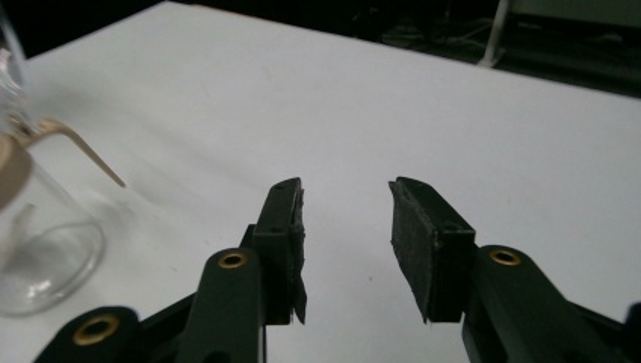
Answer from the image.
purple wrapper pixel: not visible
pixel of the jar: [37, 256]
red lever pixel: not found
